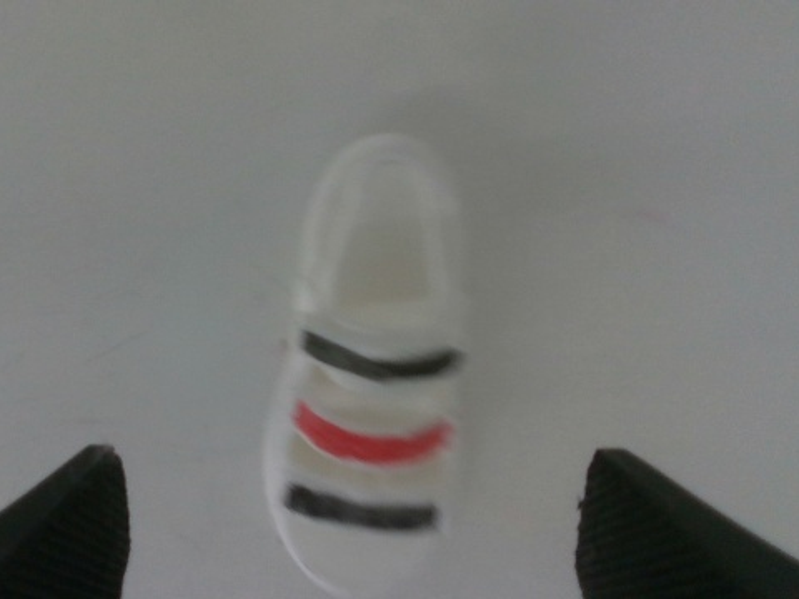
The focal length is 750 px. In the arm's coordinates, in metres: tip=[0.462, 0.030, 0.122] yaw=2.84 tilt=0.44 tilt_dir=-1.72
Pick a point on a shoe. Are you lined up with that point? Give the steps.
Shoe: pixel (367, 360)
Going straight down, the gripper lands at: (360, 439)
Gap right in the picture ≈ 0.002 m
Gap up in the picture ≈ 0.021 m
Picture right, in the arm's axes = (cos(yaw), sin(yaw)) = (cos(2.84), sin(2.84)) = (-0.955, 0.297)
Picture up, in the arm's axes = (-sin(yaw), cos(yaw)) = (-0.297, -0.955)
Move = gap right · picture right + gap up · picture up = 0.002 · (-0.955, 0.297) + 0.021 · (-0.297, -0.955) = (-0.008, -0.019) m
Target = tip + move = (0.462, 0.030) + (-0.008, -0.019) = (0.454, 0.011) m
Distance to move = √((-0.008)² + (-0.019)²) = 0.021 m
Lined up (within 0.02 m)? 0.021 ≥ 0.02, so no
